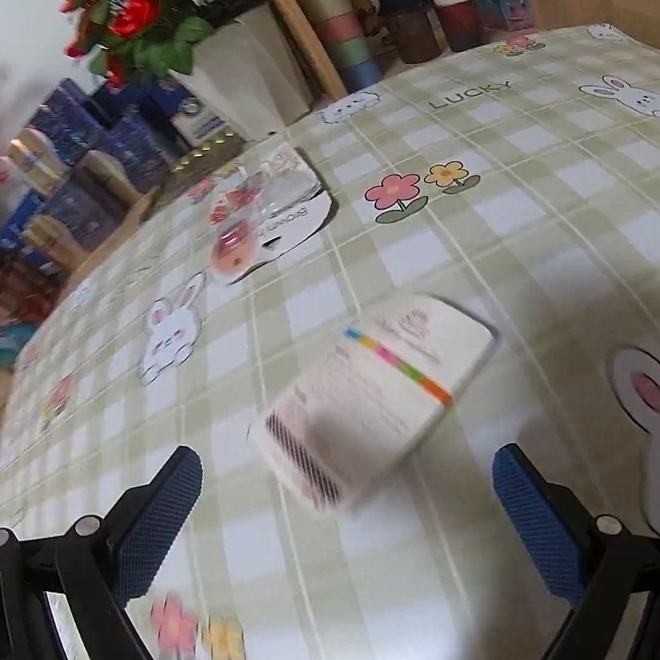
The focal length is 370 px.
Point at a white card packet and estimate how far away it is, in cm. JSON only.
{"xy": [378, 396], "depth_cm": 15.5}
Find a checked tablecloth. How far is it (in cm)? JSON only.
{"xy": [556, 254], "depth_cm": 16.6}
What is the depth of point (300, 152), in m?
0.337
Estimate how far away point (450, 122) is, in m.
0.264
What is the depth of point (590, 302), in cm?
14.6
